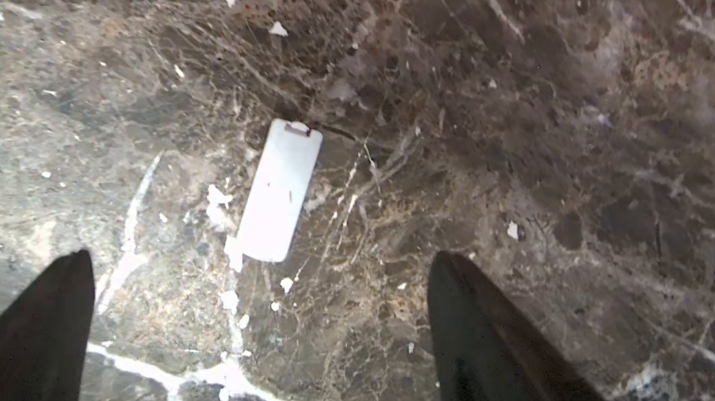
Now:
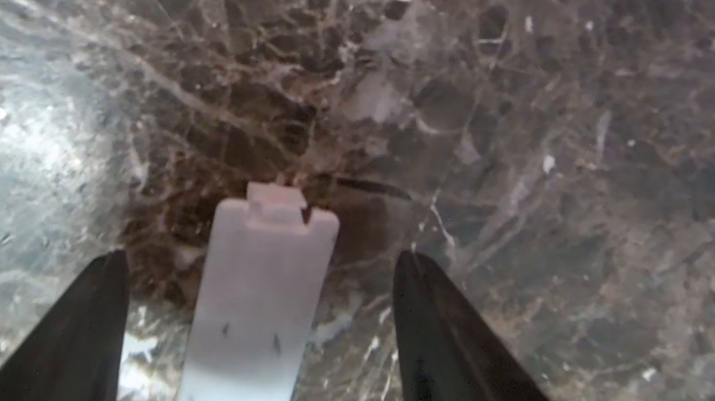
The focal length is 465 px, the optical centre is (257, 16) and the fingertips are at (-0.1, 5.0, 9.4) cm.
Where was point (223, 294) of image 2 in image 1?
[269, 166]
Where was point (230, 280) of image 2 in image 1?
[273, 159]
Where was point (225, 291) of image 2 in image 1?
[270, 164]
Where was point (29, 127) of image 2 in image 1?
[193, 83]
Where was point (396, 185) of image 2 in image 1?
[348, 132]
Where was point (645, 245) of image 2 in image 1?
[465, 180]
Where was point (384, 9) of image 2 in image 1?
[346, 50]
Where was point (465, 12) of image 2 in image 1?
[380, 56]
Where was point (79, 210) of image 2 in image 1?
[207, 124]
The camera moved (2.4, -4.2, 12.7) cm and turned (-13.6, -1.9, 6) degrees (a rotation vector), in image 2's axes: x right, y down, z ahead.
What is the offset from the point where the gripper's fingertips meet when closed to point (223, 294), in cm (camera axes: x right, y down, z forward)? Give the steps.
Same point in image 1: (269, 166)
Lens distortion: small
Without the rotation = (269, 166) rotated by (13.6, 1.9, -6) degrees = (293, 48)
Shift in y = 48 - 294 = -246 px
Pixels from centre = 48 - 16 = 32 px
Depth = (focal length × move down - pixels from centre × move ahead) / shift = (465 × (-4.2) - 32 × 12.7) / (-246) = (-1953 - 406.4) / (-246) = -2359.4 / (-246) = 9.6 cm
Right of the camera ≈ -0.7 cm
Down from the camera ≈ 5.4 cm
From the fingertips = (right, down, depth) - fingertips = (-0.7, 5.4, 9.6) - (-0.1, 5.0, 9.4) = (-0.6, 0.4, 0.2) cm
Between the fingers? yes
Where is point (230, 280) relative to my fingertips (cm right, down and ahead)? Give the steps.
Same point in image 1: (273, 159)
Lens distortion: small
Without the rotation = (273, 159) rotated by (13.6, 1.9, -6) degrees = (296, 42)
Shift in y = 42 - 280 = -238 px
Pixels from centre = 42 - 16 = 26 px
Depth = (focal length × move down - pixels from centre × move ahead) / shift = (465 × (-4.2) - 26 × 12.7) / (-238) = (-1953 - 330.2) / (-238) = -2283.2 / (-238) = 9.6 cm
Right of the camera ≈ -0.6 cm
Down from the camera ≈ 5.1 cm
From the fingertips = (right, down, depth) - fingertips = (-0.6, 5.1, 9.6) - (-0.1, 5.0, 9.4) = (-0.5, 0.1, 0.2) cm
Between the fingers? yes
